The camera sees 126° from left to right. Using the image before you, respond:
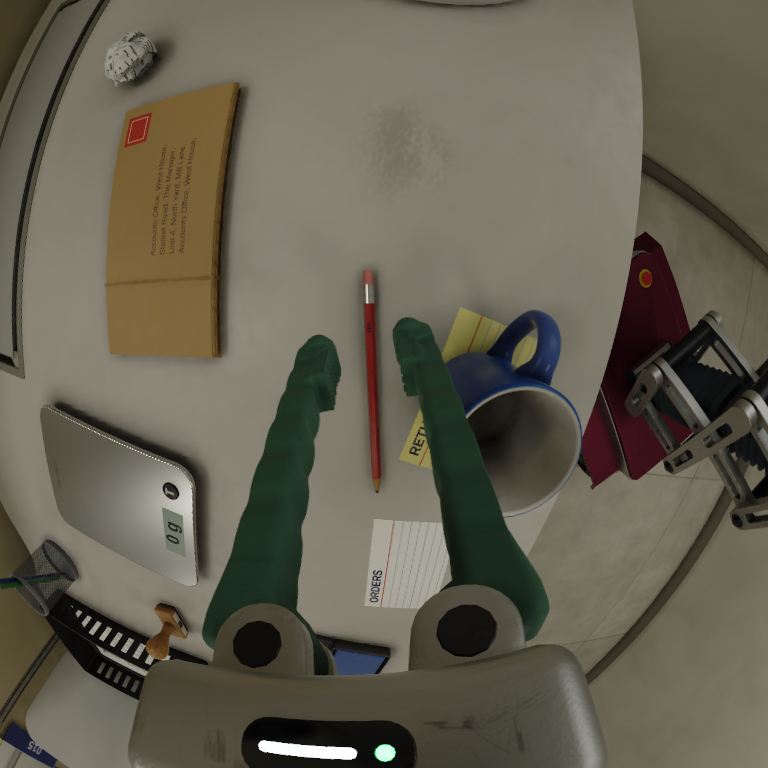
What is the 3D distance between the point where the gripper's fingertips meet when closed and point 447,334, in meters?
0.095

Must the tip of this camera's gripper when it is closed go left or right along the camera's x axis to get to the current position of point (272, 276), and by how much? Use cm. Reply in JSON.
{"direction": "left", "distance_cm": 7.2}

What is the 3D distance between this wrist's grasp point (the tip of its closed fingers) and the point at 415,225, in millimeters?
113

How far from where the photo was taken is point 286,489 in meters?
0.085

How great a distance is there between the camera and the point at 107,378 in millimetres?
256

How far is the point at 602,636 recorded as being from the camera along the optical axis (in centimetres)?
148.7

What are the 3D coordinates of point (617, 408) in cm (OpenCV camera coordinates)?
(61.2, 6.4, 77.4)

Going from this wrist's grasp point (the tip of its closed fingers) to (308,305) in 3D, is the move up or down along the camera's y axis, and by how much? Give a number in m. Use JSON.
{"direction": "up", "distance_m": 0.040}

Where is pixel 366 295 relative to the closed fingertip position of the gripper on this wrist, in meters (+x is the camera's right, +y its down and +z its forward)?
(-0.003, -0.044, 0.060)

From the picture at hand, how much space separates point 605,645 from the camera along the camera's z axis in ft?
5.020

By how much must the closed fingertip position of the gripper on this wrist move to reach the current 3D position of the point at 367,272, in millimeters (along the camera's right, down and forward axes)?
(-2, -59, 56)

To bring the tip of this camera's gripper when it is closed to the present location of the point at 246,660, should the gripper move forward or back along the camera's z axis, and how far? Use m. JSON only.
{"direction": "back", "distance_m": 0.131}

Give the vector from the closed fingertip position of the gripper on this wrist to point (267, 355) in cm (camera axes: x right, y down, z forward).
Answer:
(-7.8, -0.5, 7.9)

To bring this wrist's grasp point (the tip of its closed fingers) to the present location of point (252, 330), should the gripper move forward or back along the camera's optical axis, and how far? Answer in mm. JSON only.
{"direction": "forward", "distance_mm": 74}

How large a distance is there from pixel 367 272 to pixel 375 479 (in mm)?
158

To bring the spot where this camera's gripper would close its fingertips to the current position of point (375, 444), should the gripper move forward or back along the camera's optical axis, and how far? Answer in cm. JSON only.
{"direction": "forward", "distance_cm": 9.1}

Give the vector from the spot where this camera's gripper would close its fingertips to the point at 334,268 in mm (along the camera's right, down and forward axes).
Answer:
(-26, -65, 62)

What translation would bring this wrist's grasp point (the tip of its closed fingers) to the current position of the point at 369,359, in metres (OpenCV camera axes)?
(-0.001, -0.001, 0.073)
